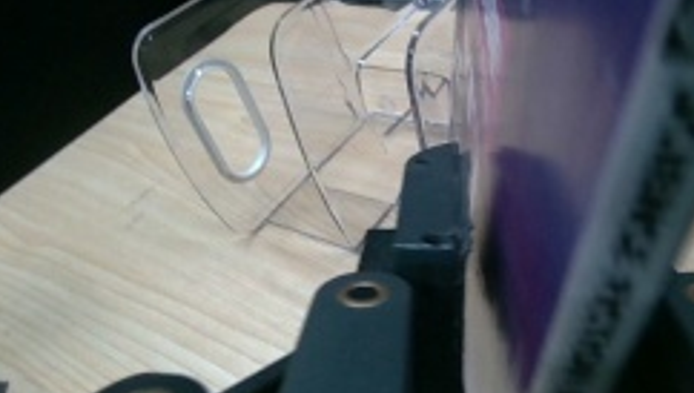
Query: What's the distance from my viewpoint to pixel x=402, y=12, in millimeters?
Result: Maybe 371 mm.
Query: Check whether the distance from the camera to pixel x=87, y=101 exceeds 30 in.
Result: Yes
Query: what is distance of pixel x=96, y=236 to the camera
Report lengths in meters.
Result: Its depth is about 0.478 m.
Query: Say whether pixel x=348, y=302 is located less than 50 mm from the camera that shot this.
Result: No
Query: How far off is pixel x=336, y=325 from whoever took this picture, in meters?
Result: Maybe 0.069 m.
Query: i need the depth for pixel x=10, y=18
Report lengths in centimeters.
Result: I'd say 143.6 cm.
